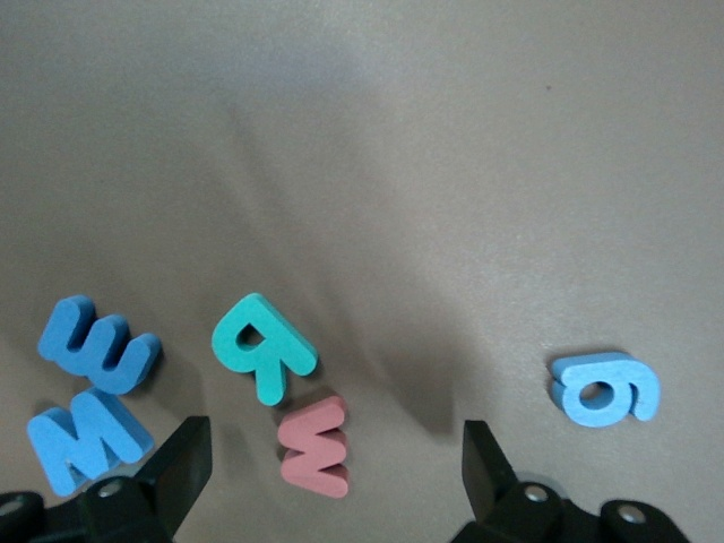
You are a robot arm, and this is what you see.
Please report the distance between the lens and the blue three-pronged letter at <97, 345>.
0.152 m
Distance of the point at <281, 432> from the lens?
0.154 m
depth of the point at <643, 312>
0.151 m
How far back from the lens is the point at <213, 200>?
0.150 m
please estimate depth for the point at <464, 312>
0.153 m
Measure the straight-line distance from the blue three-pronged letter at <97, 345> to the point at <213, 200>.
0.065 m
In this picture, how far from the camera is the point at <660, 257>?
0.148 m
